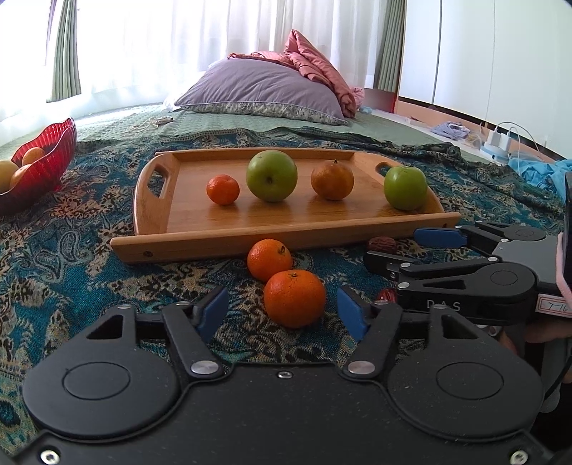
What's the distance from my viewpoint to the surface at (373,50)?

About 1.56 m

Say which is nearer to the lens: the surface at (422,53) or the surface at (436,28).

The surface at (436,28)

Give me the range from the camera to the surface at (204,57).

About 1.38 m

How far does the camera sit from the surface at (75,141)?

About 0.34 m

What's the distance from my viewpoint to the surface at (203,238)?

About 0.20 m

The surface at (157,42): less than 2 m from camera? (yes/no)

Yes

